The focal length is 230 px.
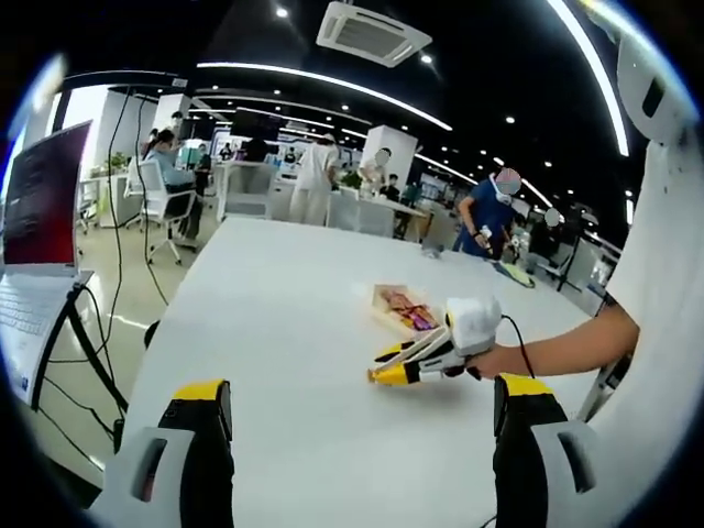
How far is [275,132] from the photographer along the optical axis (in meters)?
2.286

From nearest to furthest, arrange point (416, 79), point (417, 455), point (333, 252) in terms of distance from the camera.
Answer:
1. point (417, 455)
2. point (333, 252)
3. point (416, 79)

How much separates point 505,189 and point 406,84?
290.3 cm

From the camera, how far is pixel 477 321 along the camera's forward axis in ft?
0.900

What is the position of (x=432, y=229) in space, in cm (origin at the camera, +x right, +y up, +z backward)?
(167.9, 96.3, -498.0)

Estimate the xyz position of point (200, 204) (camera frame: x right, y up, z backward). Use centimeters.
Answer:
(-163.7, 71.2, -195.7)

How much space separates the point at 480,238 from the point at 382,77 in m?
3.287

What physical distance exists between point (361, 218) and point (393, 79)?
329.6cm

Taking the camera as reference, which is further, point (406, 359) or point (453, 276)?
point (453, 276)

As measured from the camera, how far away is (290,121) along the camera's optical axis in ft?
17.498

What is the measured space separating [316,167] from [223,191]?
0.938 m

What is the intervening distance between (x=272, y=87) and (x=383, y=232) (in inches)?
194.02

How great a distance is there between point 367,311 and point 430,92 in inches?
162.66

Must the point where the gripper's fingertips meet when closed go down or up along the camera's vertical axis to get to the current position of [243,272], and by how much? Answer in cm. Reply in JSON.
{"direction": "up", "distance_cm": 5.1}

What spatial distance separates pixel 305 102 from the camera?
447.1cm

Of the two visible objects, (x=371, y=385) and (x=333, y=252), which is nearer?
(x=371, y=385)

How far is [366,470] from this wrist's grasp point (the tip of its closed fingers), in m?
0.205

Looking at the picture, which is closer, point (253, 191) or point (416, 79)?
point (253, 191)

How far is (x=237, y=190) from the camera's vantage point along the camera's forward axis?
1.679 m

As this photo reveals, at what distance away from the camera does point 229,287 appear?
471 mm

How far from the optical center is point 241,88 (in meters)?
3.593

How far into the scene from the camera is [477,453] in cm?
23.6

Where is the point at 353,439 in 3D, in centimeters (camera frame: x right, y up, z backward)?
(-0.5, -21.5, -24.5)

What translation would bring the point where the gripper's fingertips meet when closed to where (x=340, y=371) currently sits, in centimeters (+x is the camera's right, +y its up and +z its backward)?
(-2.6, -11.0, -23.0)

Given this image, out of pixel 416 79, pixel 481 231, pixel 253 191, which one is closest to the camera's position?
pixel 481 231

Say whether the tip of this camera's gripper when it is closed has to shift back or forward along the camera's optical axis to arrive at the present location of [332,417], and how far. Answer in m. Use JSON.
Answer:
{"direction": "forward", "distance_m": 0.147}

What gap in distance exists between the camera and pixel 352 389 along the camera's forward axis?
325mm
